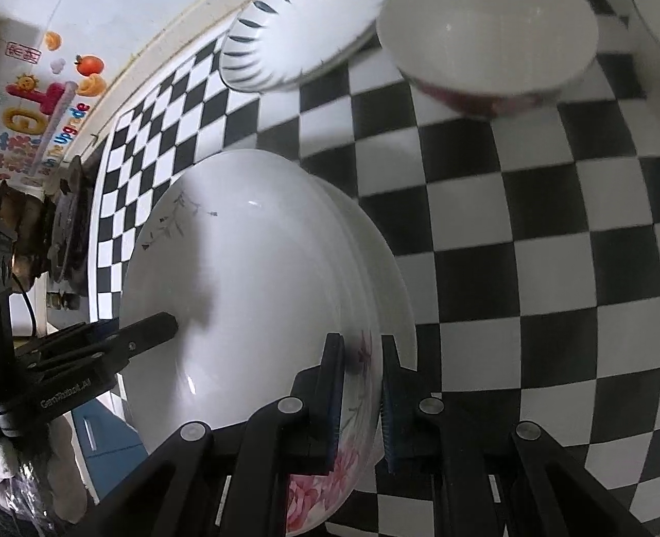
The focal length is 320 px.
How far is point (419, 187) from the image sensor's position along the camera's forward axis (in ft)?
0.573

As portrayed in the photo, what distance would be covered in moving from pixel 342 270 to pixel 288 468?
6.9cm

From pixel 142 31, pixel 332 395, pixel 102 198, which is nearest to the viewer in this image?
pixel 332 395

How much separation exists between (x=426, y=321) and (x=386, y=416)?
0.337 ft

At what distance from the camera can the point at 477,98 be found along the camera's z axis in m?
0.108

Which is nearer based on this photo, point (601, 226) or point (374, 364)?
point (374, 364)

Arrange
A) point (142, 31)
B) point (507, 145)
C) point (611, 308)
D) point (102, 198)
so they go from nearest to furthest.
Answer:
point (611, 308) < point (507, 145) < point (142, 31) < point (102, 198)

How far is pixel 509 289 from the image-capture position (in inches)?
5.75

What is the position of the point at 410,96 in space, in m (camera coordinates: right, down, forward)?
(0.050, -0.111, 0.179)

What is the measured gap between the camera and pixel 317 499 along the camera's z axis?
0.328ft

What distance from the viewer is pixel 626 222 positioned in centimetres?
11.1

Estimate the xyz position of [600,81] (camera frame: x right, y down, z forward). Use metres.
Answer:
(0.161, -0.114, 0.113)

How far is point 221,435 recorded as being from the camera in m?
0.070

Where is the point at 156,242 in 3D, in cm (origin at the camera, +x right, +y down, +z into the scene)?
(-11.5, -1.6, 18.7)

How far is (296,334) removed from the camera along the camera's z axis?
14.6cm

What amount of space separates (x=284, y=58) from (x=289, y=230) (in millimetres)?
190

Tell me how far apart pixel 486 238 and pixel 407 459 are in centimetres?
12.8

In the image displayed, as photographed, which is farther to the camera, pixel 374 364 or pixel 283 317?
pixel 283 317

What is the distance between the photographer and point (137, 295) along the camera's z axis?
0.194 metres

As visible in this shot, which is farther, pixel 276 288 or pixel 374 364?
pixel 276 288

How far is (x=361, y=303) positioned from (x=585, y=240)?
126 mm

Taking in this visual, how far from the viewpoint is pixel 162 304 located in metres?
0.193

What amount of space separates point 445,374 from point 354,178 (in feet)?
0.429
